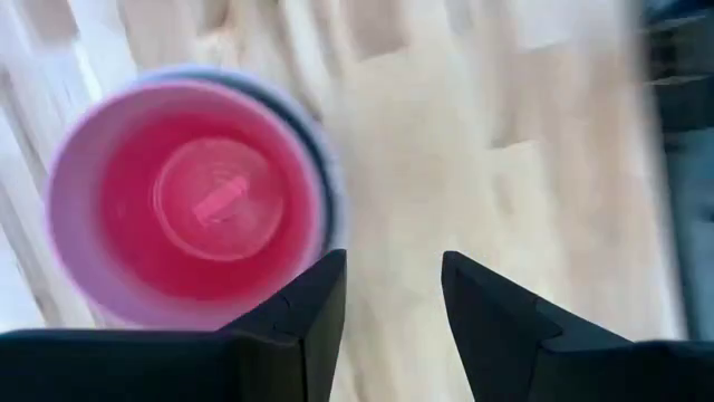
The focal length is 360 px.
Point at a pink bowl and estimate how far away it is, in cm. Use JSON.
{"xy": [184, 207], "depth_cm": 26.2}
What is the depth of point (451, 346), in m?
0.342
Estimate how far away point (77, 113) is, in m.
0.309
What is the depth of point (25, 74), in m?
0.304
